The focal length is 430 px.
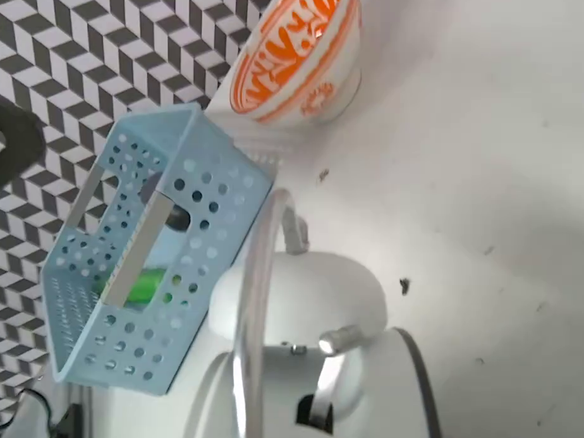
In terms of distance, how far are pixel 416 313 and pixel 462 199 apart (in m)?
0.053

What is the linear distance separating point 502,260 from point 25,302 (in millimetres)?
598

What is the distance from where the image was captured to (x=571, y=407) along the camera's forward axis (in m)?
0.135

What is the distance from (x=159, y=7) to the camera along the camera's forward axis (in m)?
0.524

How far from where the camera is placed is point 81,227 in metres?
0.496

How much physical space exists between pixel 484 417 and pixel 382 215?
0.104m

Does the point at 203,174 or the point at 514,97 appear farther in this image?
the point at 203,174

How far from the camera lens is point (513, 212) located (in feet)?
0.595

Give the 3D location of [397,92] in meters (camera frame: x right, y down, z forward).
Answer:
(0.061, -0.067, 0.267)

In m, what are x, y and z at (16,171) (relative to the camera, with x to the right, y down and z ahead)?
(-0.111, -0.017, 0.163)

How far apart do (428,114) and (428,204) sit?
0.178 feet

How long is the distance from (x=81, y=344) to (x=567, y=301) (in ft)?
0.846

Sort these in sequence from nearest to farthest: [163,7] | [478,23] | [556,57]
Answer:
[556,57]
[478,23]
[163,7]

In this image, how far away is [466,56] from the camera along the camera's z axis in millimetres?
244

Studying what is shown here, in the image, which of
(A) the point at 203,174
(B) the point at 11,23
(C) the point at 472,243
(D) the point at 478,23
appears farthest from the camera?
(B) the point at 11,23

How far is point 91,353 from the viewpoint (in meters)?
0.262

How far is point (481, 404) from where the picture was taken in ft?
0.497

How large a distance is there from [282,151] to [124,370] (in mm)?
186

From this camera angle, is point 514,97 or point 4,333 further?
point 4,333

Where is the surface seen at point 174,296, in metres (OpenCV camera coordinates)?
(-0.083, 0.052, 0.288)

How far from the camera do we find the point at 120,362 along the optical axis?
272 millimetres

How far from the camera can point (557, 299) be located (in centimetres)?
15.4

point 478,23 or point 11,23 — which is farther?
point 11,23
